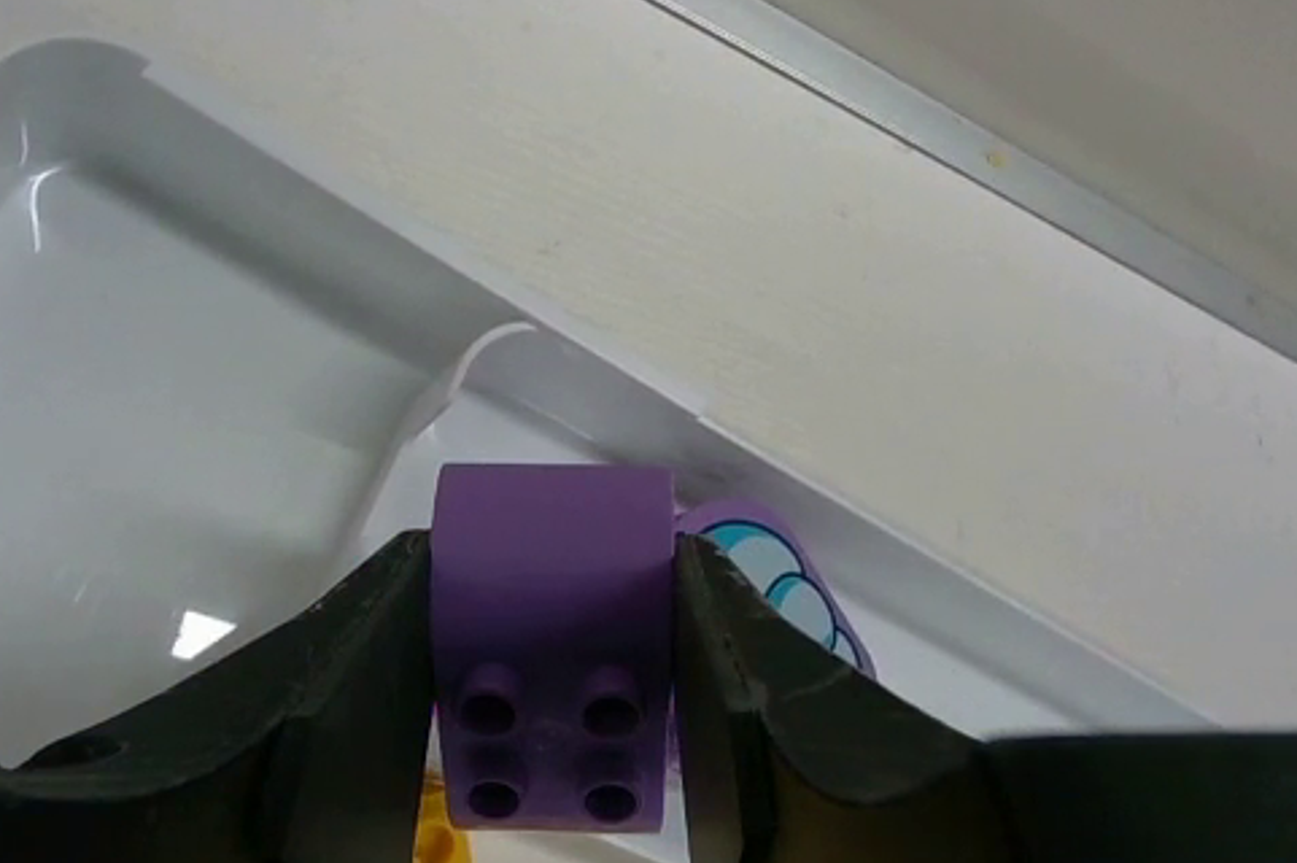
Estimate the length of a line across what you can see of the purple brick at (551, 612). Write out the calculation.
True span ≈ 5.1 cm
Edge pixels: (551, 465), (551, 829)
Span in the image = 829 − 465 = 364 px
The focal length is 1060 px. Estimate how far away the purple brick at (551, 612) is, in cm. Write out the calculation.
Depth = focal length × true span ÷ span in the image = 1060 × 5.1 ÷ 364 = 14.9 cm
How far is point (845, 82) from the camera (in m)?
0.306
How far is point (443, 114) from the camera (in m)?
0.244
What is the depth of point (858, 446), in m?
0.275
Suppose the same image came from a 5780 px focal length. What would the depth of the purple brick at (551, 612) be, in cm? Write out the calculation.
Depth = focal length × true span ÷ span in the image = 5780 × 5.1 ÷ 364 = 81.0 cm
